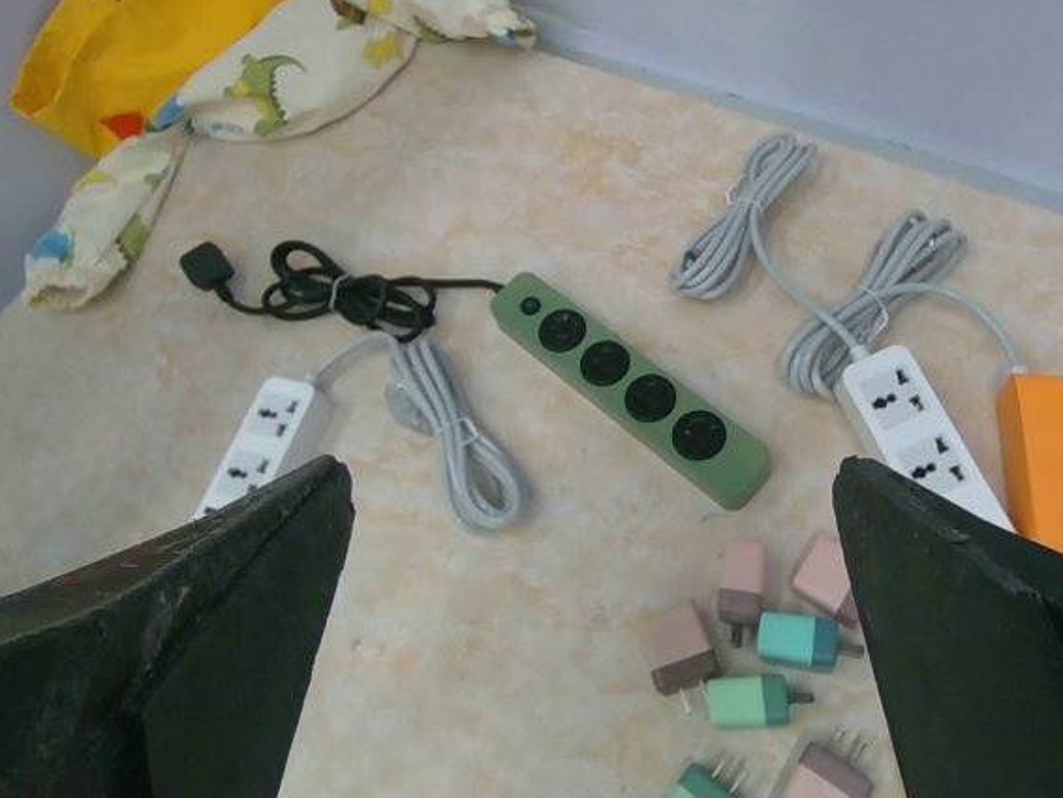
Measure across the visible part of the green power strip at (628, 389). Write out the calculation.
True size ≈ 4.9 cm
Opposite edges: (609, 414), (651, 361)
Size in pixels = √((651 - 609)² + (414 - 361)²) = 68 px
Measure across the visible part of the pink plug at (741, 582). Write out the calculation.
True size ≈ 6.3 cm
Opposite edges: (738, 647), (744, 542)
Size in pixels = √((744 - 738)² + (647 - 542)²) = 105 px
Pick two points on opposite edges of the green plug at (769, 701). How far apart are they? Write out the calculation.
True size ≈ 6.3 cm
Opposite edges: (707, 701), (812, 701)
Size in pixels = 812 - 707 = 105 px
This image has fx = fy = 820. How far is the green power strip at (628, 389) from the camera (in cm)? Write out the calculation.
Distance from the camera = focal length · true size / size in pixels = 820 · 4.9 / 68 = 59.1 cm
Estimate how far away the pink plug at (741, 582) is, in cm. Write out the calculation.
Distance from the camera = focal length · true size / size in pixels = 820 · 6.3 / 105 = 49.2 cm
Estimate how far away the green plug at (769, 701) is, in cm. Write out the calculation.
Distance from the camera = focal length · true size / size in pixels = 820 · 6.3 / 105 = 49.2 cm
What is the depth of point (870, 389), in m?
0.524
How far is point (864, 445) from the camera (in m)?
0.566
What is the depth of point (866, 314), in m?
0.581
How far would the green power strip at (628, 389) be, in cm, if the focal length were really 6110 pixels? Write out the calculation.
Distance from the camera = focal length · true size / size in pixels = 6110 · 4.9 / 68 = 440.3 cm
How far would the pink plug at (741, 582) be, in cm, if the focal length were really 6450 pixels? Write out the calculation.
Distance from the camera = focal length · true size / size in pixels = 6450 · 6.3 / 105 = 387.0 cm
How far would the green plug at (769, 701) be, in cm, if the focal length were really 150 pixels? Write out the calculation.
Distance from the camera = focal length · true size / size in pixels = 150 · 6.3 / 105 = 9.0 cm
